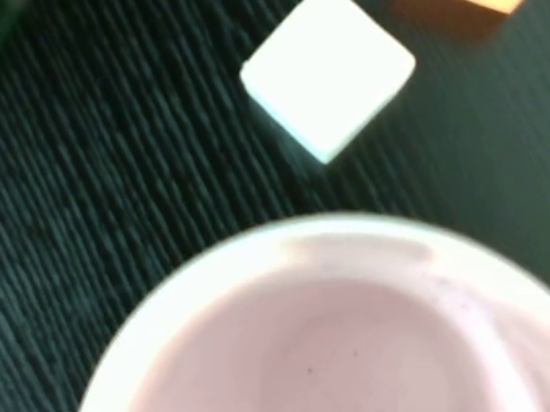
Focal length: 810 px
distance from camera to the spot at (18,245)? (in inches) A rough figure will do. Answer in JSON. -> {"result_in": 10}
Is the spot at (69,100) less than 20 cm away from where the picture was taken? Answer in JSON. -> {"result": false}
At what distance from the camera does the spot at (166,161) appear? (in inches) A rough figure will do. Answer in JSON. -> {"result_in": 10}
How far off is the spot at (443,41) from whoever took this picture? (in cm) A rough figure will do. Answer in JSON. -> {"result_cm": 25}
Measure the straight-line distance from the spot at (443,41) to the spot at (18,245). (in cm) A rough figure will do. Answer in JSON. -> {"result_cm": 15}
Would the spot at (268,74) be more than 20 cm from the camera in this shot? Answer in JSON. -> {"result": true}
